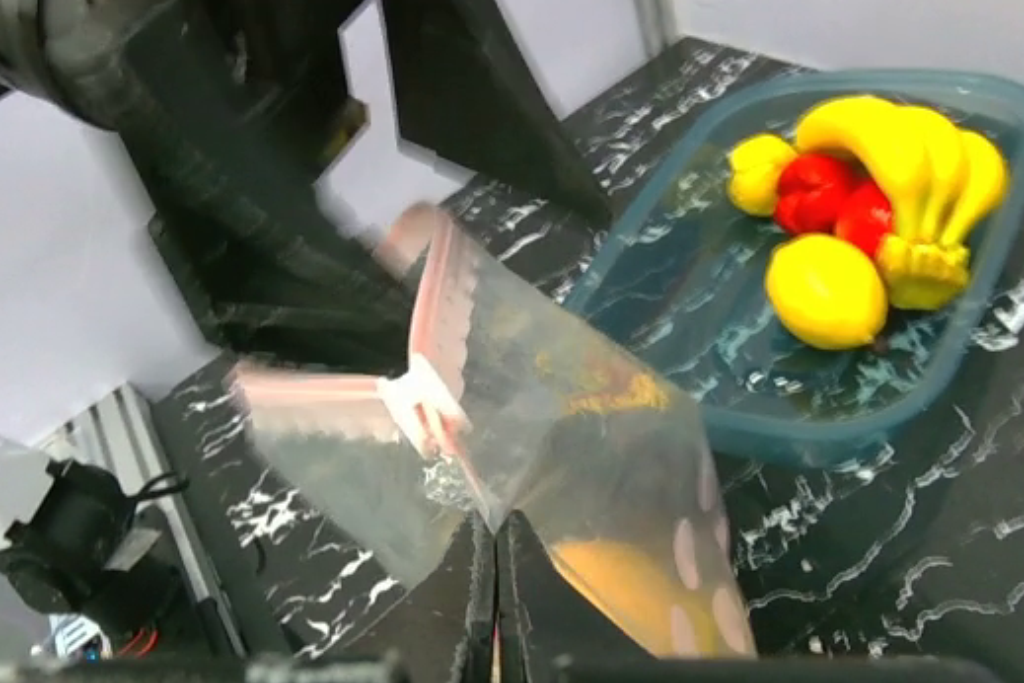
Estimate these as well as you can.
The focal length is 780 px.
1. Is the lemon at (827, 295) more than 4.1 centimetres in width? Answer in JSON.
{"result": true}
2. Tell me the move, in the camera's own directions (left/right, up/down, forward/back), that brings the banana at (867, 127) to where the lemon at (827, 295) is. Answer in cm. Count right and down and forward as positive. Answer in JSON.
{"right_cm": -3.5, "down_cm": 11.6, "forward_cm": -1.8}
